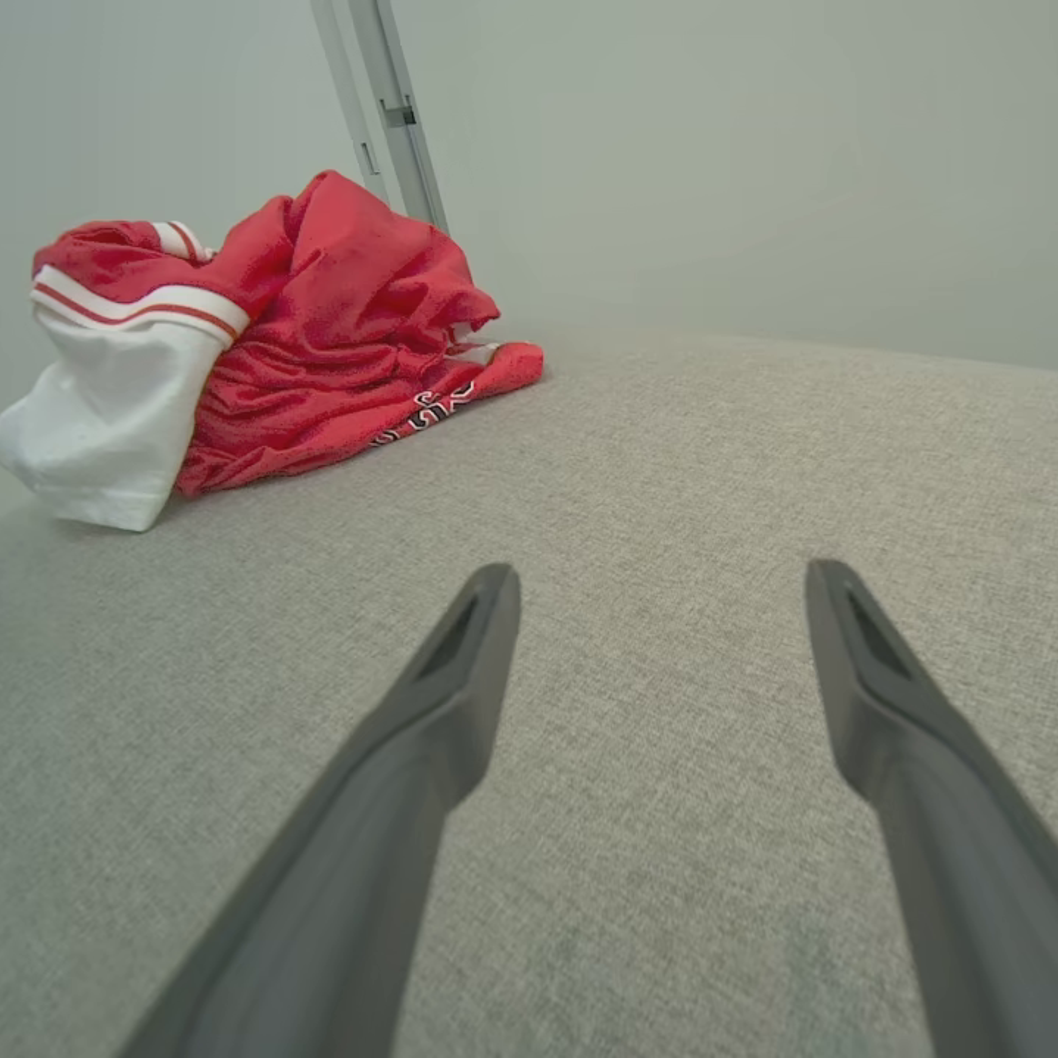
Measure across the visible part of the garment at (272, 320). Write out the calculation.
Real size ≈ 23.8 cm
Edge pixels: (1, 416), (463, 254)
Apparent size = √((463 − 1)² + (416 − 254)²) = 490 px
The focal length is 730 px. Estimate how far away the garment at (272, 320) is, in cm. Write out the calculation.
Depth = focal length × real size / apparent size = 730 × 23.8 / 490 = 35.5 cm
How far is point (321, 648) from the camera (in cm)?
23.5
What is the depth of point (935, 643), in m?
0.194
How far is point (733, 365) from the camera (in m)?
0.389
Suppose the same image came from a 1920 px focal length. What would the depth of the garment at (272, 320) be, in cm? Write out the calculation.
Depth = focal length × real size / apparent size = 1920 × 23.8 / 490 = 93.3 cm
